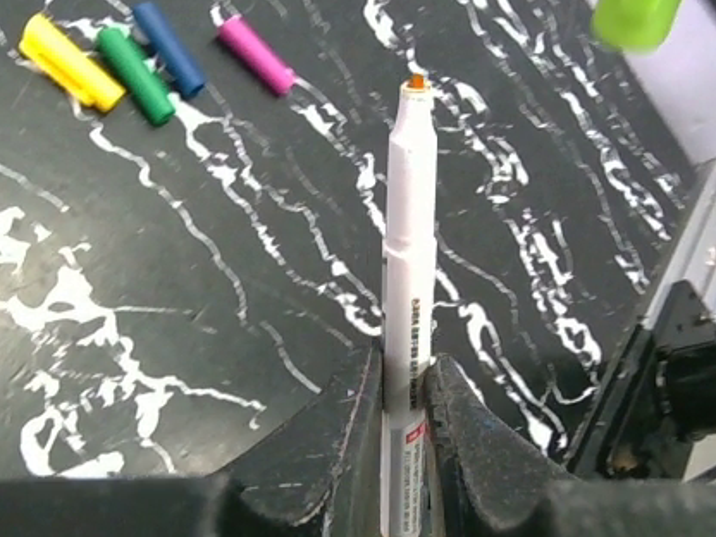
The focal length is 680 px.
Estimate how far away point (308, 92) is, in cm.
34.9
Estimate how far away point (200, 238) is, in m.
0.29
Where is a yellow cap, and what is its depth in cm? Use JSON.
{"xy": [42, 45], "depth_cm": 25.9}
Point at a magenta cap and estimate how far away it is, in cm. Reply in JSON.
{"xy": [241, 38], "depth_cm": 31.9}
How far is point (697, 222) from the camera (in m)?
0.58
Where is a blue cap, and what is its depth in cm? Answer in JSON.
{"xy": [179, 64], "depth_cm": 29.3}
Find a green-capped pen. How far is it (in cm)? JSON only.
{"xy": [116, 45], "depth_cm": 27.7}
